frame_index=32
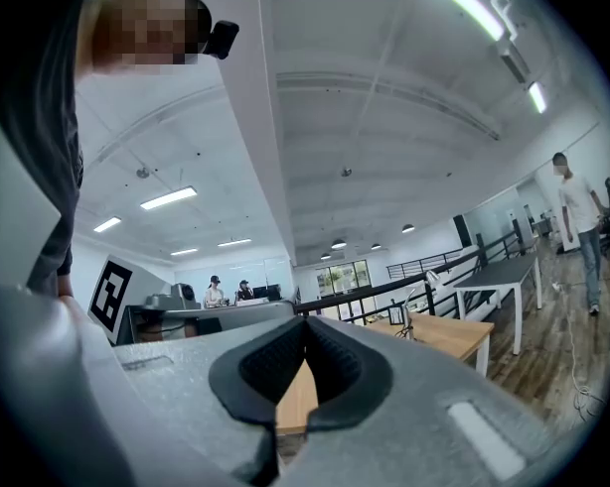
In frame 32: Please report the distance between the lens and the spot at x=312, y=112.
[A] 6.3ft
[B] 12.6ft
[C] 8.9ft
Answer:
A
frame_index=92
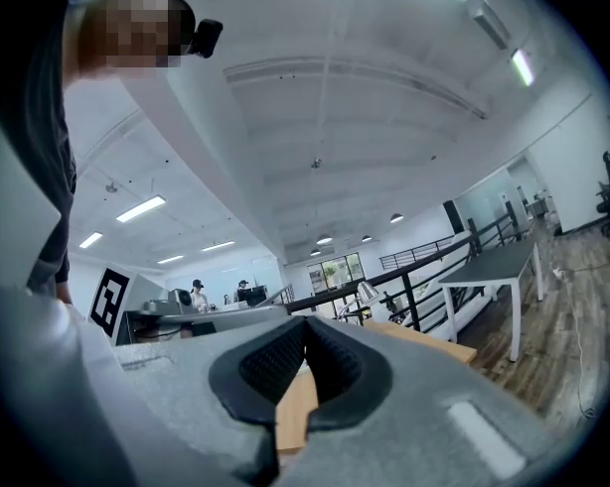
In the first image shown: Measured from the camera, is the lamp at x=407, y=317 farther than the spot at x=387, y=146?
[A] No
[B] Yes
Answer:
A
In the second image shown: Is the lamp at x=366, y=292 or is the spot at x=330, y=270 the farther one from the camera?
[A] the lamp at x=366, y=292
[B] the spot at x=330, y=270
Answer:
B
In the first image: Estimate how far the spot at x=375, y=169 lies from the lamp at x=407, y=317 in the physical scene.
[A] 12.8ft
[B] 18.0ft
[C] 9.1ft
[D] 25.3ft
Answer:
A
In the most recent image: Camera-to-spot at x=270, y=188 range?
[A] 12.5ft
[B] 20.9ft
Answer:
A
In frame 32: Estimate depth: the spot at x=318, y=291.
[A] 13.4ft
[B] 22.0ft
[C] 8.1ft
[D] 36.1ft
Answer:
B
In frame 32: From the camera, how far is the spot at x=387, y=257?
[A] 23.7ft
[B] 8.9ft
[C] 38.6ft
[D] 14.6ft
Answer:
A
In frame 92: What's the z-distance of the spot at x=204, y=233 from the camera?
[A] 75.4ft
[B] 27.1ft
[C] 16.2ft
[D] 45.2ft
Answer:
C
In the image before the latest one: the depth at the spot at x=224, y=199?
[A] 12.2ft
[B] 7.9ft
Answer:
A
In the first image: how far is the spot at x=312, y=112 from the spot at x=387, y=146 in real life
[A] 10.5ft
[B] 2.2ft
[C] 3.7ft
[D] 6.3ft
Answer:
D
